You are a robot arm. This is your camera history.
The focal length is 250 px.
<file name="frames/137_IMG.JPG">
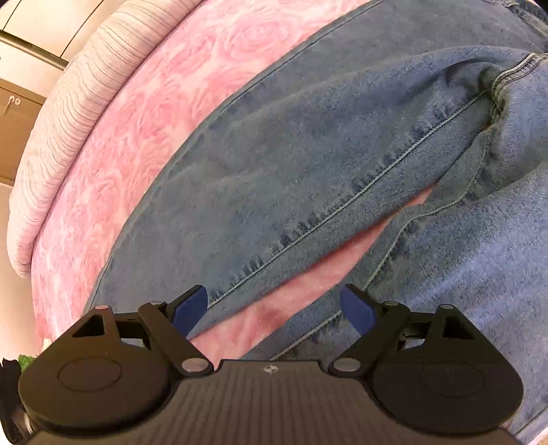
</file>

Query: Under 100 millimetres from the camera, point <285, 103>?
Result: No
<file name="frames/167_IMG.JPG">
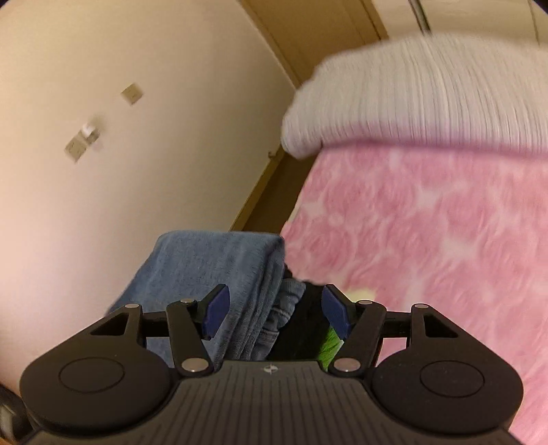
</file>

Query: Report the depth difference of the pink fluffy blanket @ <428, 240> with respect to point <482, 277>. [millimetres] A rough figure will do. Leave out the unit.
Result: 90
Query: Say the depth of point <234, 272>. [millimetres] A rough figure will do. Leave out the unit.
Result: 177
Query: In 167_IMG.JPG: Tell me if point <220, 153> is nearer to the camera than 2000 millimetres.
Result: Yes
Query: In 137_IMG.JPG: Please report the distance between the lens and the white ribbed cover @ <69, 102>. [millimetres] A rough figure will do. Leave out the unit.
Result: 495
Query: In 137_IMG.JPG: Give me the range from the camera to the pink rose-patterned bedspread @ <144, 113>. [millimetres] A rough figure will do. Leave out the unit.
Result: 406
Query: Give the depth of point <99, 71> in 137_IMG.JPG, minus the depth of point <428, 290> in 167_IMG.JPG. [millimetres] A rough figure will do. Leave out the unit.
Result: 117
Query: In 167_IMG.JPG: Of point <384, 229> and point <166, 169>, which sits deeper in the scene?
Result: point <166, 169>
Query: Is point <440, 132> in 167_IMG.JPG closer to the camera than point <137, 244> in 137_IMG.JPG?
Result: No
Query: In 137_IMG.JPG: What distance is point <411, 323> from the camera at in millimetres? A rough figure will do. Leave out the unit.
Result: 77
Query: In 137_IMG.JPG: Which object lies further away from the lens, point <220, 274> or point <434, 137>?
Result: point <220, 274>
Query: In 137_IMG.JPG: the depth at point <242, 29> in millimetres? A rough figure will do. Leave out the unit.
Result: 321
